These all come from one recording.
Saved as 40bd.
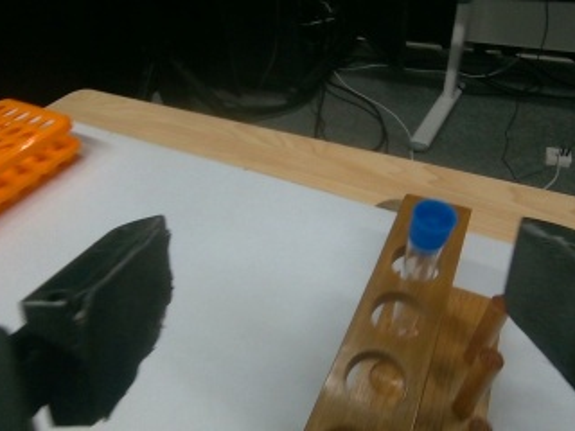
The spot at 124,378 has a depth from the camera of 69 mm.
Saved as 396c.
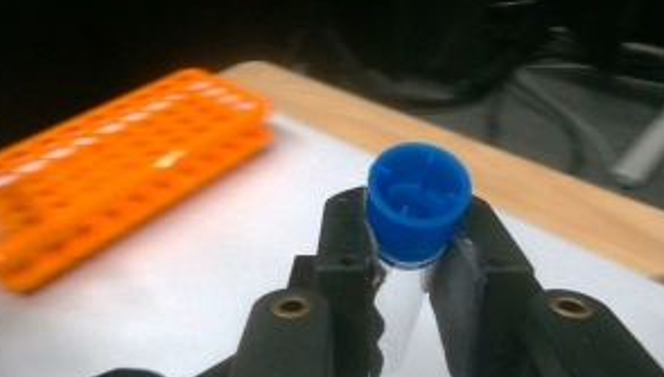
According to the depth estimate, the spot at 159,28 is 1174 mm from the camera.
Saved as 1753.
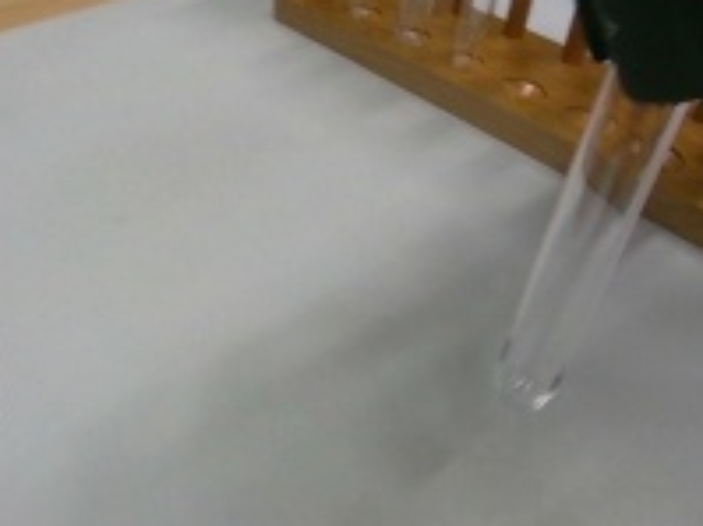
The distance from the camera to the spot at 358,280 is 253 mm.
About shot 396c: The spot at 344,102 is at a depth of 556 mm.
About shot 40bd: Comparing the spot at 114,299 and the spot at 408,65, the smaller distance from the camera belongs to the spot at 114,299.
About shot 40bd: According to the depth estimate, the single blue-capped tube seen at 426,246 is 151 mm from the camera.
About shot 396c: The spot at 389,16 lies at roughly 1527 mm from the camera.
